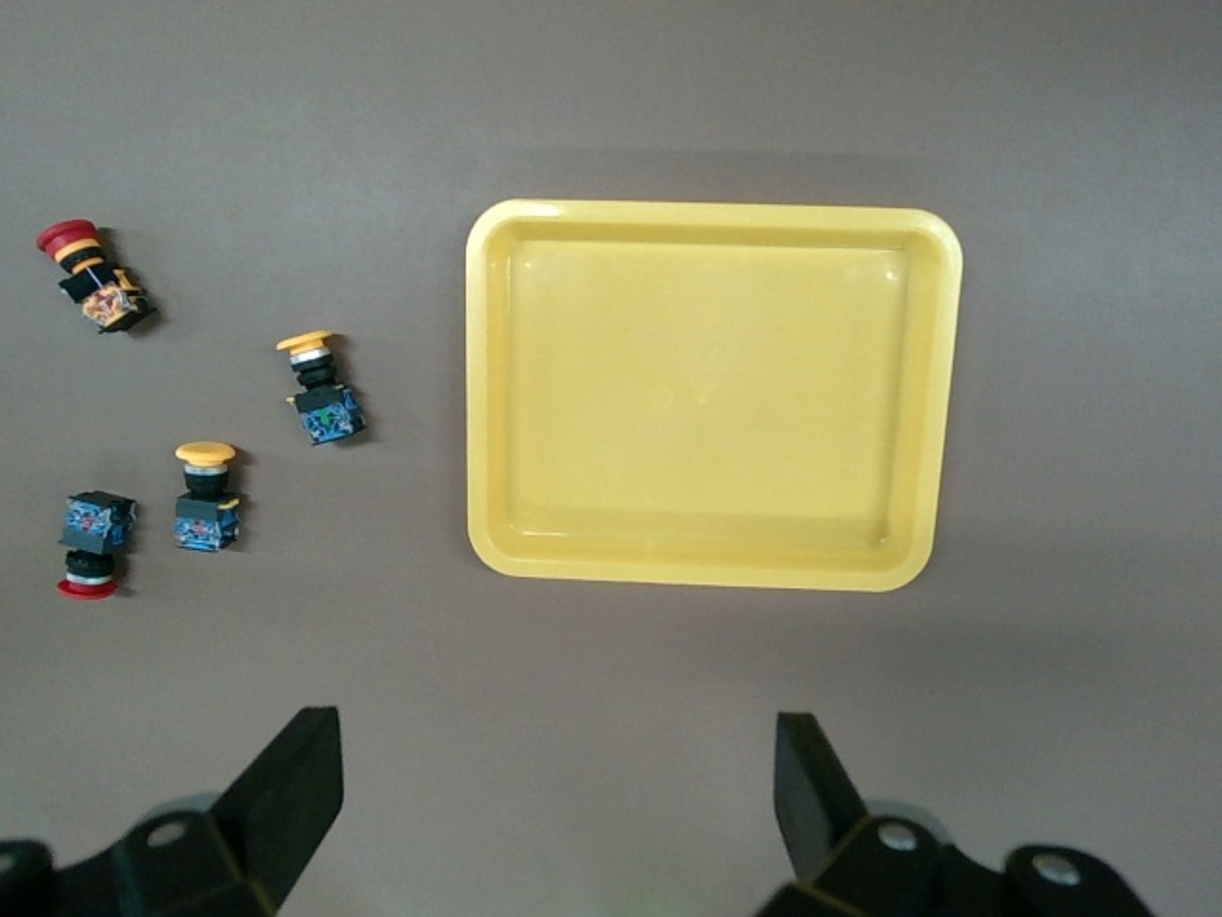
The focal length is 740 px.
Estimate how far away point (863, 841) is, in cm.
10.5
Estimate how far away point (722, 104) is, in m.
0.50
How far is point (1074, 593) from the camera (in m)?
0.55
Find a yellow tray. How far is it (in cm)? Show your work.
Location: (711, 383)
Edge pixels: (468, 386), (945, 401)
Size in pixels = sqrt((945 - 468)^2 + (401 - 386)^2) = 477 px
Physical size ≈ 32.8 cm
Distance from the camera = focal length * physical size / size in pixels = 740 * 32.8 / 477 = 50.9 cm
